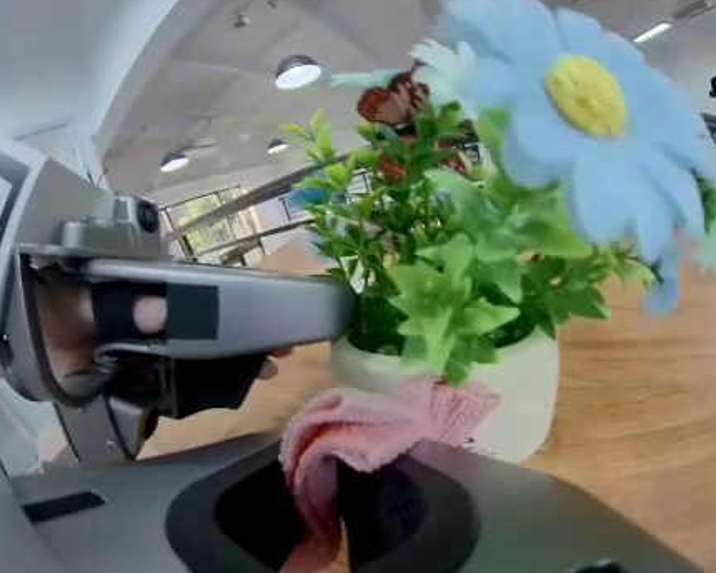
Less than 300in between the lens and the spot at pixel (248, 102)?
yep
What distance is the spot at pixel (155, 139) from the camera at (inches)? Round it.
The depth is 137in.
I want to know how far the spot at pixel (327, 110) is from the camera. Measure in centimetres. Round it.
489cm or so.
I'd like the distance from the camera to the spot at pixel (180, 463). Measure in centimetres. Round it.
5cm from the camera.
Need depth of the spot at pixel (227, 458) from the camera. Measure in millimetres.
It's about 62mm away.
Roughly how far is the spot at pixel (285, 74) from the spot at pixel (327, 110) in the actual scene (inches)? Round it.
About 131in, straight-line.
